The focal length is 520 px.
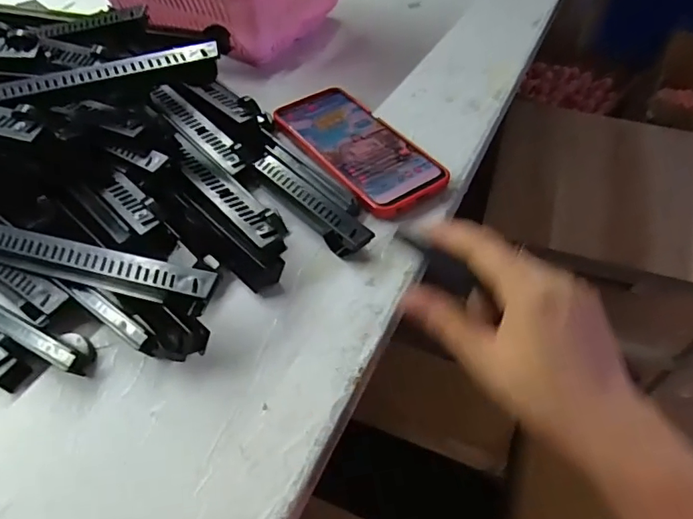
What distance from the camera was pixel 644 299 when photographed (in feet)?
2.908

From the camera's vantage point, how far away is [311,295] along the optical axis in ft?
1.194

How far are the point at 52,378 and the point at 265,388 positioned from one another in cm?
13.2

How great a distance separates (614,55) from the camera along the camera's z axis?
1323 mm

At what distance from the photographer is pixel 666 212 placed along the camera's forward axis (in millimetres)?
861

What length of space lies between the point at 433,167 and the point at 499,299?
17.7 centimetres

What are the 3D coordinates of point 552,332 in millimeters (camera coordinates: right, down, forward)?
(105, 37, 266)

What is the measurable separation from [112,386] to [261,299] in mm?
106

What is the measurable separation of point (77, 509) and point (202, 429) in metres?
0.073

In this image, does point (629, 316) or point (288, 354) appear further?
point (629, 316)

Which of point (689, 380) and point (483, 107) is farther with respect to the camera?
point (689, 380)

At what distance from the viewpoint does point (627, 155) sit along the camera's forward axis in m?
0.915

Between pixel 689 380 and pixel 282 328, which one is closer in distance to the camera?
pixel 282 328

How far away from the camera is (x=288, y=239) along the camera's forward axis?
394 millimetres

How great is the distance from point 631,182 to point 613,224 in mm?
101

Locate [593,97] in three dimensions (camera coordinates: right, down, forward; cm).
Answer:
(60.2, -39.4, 127.4)

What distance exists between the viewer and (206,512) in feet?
0.892

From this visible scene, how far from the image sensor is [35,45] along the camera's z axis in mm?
422

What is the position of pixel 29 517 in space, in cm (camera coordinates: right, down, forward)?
(-16.5, 13.4, 27.2)

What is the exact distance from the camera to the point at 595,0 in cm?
133.0

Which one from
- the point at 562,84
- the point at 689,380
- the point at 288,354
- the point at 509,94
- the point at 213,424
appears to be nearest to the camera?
the point at 213,424

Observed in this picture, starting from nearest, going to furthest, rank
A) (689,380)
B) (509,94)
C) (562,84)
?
(509,94) → (689,380) → (562,84)

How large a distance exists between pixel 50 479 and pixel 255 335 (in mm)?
136
